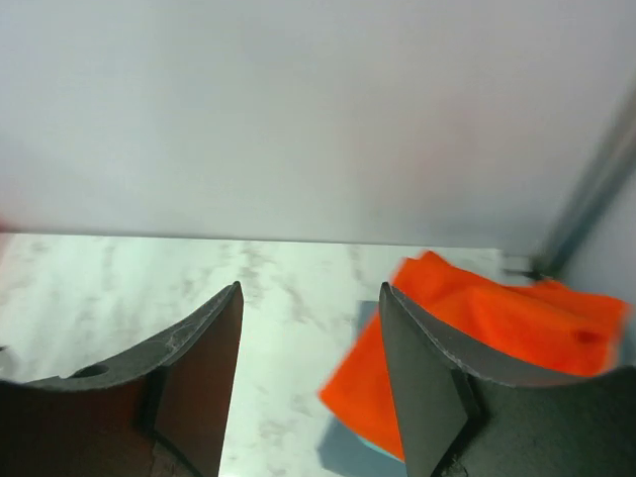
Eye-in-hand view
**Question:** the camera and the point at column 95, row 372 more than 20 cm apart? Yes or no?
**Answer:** No

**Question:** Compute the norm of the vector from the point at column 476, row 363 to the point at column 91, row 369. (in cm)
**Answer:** Around 7.7 cm

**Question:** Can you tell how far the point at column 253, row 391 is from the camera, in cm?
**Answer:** Around 50.1 cm

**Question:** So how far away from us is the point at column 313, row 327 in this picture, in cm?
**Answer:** Around 52.6 cm

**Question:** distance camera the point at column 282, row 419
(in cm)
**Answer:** Around 47.7 cm

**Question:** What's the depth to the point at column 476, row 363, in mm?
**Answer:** Around 78 mm

